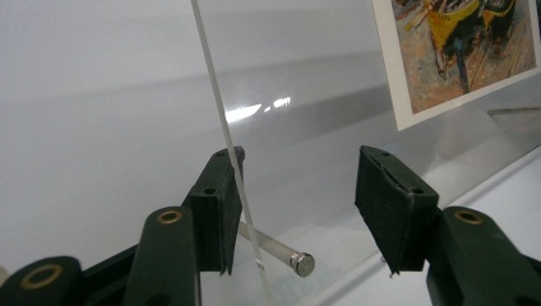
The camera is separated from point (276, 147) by 19.8 cm.
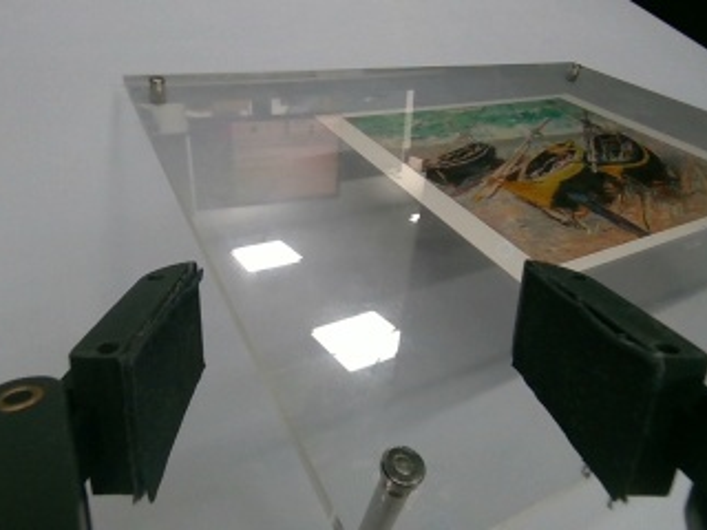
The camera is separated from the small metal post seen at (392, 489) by 8.6 cm.
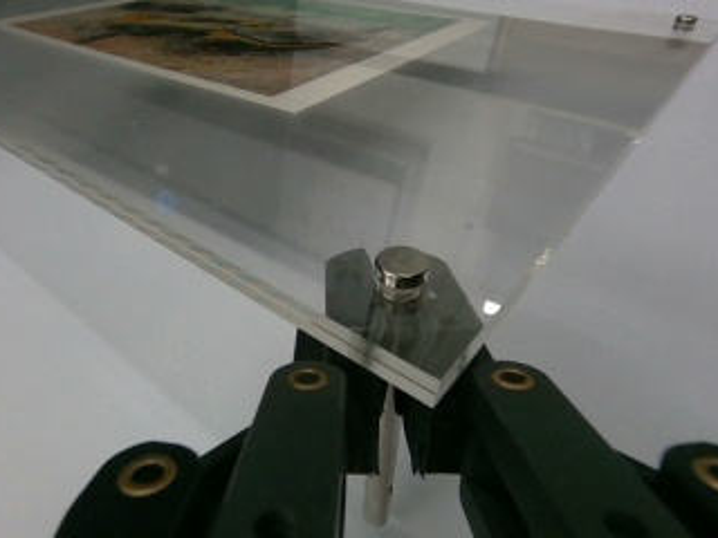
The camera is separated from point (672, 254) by 14.7 cm.
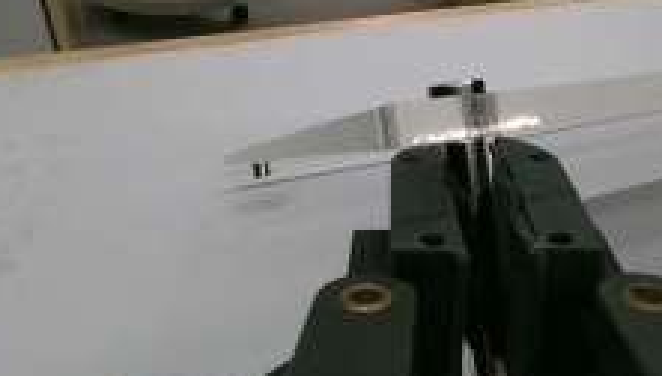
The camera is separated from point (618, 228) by 28.7 cm.
